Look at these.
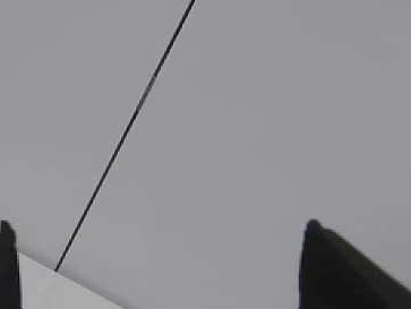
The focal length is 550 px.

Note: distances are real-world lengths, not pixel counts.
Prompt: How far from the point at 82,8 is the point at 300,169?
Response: 293 millimetres

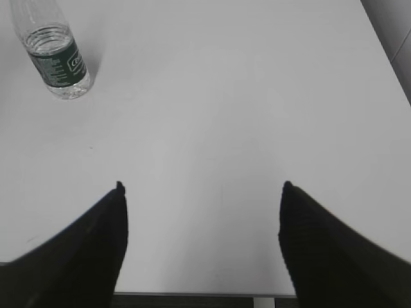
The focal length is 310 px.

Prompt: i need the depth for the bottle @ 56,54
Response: 384 millimetres

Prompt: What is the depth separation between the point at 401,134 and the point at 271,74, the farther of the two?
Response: 65 millimetres

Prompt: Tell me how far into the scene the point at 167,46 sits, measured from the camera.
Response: 518 millimetres

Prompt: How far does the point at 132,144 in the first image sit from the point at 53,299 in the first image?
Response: 203 millimetres

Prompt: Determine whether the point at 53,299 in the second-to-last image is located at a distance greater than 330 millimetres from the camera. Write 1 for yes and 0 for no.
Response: 1

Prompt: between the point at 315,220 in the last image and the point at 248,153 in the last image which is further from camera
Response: The point at 248,153 in the last image

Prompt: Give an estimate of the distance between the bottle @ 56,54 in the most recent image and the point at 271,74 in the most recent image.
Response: 297 millimetres

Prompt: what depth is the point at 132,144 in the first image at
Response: 624 millimetres

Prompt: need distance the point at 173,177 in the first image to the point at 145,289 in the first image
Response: 152 millimetres

